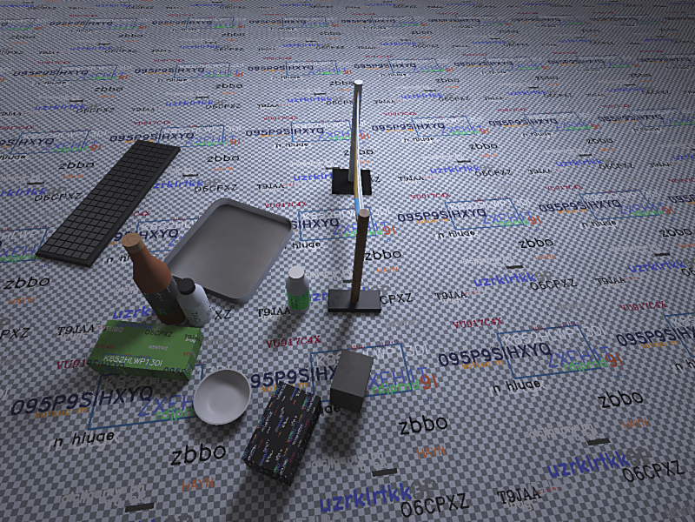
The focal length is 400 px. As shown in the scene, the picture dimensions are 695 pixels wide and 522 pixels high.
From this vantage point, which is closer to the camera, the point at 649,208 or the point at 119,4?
the point at 649,208

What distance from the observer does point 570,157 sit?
3.984 feet

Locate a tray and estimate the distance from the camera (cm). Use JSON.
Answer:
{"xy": [230, 250], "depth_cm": 93.5}

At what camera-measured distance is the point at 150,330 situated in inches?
30.04

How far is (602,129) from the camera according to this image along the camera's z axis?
131.6cm

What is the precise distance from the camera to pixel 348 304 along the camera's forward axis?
845 millimetres

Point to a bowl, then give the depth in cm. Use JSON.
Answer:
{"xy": [221, 396], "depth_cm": 72.8}

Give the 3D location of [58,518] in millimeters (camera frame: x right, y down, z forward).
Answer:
(-440, 391, 610)

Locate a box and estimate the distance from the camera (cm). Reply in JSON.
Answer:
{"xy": [146, 350], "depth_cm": 73.8}

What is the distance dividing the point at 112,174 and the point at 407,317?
33.36 inches

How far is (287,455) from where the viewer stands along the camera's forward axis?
60.7 cm

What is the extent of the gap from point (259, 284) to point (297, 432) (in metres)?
0.350

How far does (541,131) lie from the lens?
4.237 ft

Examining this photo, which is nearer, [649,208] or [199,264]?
[199,264]

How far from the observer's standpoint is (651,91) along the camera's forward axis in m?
1.481

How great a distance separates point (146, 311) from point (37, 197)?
488 mm

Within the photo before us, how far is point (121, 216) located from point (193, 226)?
0.185 meters

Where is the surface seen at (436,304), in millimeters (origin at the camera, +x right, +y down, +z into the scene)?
(194, 96, 873)

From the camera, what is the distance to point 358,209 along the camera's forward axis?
31.54 inches

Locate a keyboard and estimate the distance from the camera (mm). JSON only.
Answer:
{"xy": [109, 204], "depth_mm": 986}

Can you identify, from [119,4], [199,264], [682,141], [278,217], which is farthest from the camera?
[119,4]
